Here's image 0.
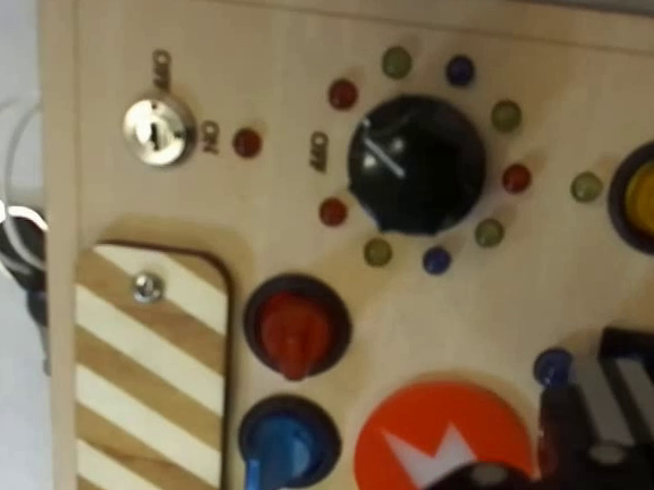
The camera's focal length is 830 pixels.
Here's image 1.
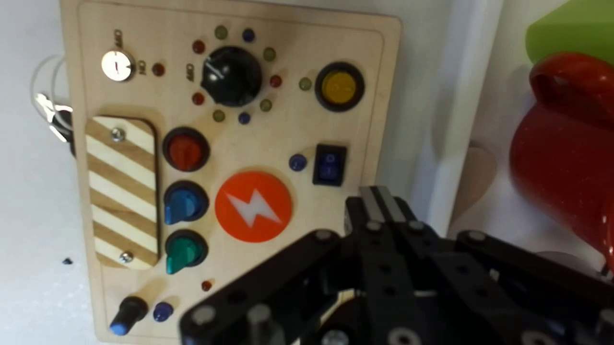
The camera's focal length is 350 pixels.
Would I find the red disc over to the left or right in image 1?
left
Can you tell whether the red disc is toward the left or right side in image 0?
right
